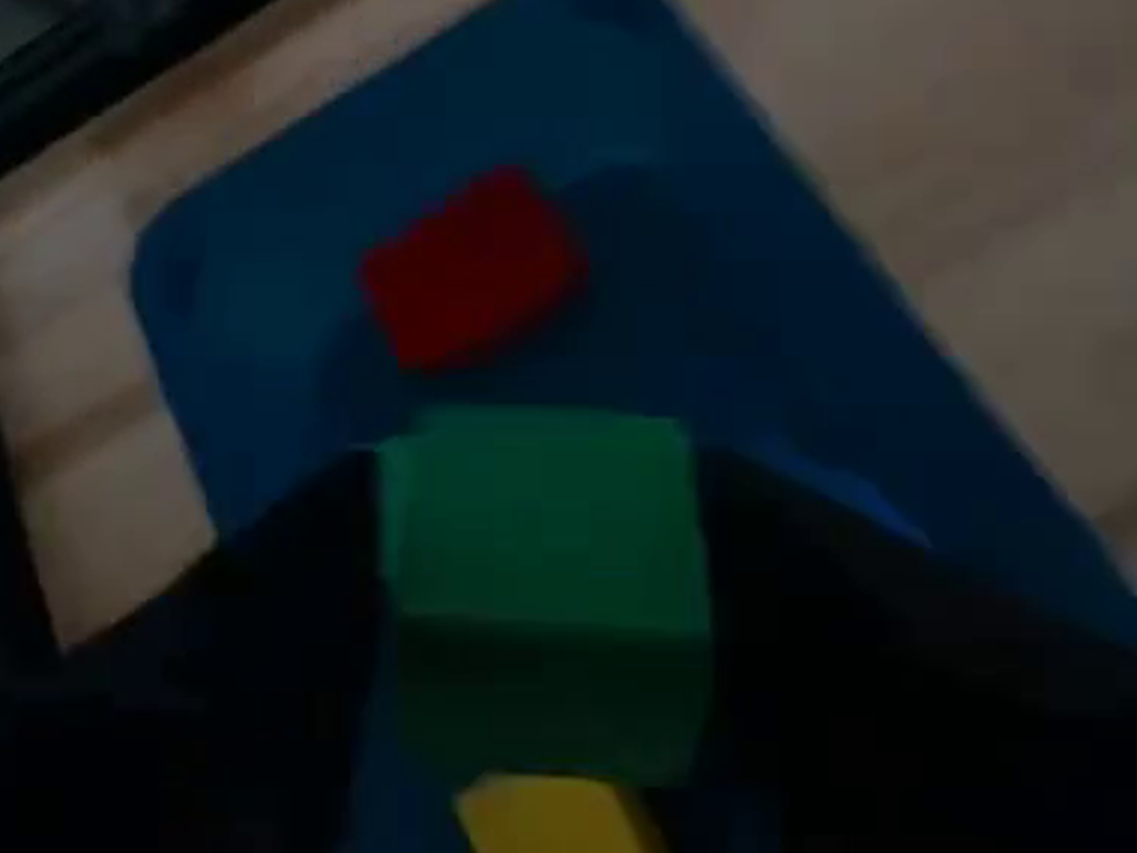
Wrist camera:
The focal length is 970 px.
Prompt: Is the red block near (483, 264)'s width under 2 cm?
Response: Nope.

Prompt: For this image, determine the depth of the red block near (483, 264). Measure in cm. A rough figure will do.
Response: 23 cm.

